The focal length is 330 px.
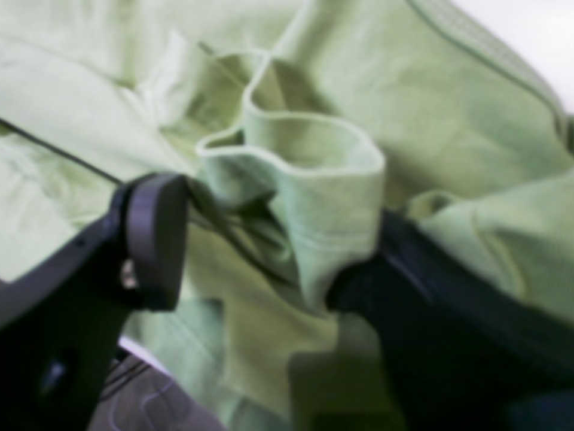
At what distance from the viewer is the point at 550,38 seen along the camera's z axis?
0.109 metres

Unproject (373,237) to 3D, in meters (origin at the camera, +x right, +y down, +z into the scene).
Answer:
(0.021, 0.005, 0.082)

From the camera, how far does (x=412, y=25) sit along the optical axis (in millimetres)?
106

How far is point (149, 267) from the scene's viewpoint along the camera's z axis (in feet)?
0.268

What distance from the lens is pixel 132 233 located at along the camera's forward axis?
0.079 meters

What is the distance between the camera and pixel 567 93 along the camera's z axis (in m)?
0.107

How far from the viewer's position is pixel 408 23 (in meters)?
0.106

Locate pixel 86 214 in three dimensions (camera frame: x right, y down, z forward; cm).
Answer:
(-8.4, 0.0, 12.9)

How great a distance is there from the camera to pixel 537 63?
0.110 metres

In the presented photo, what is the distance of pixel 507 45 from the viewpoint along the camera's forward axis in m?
0.108

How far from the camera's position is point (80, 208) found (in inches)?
5.08
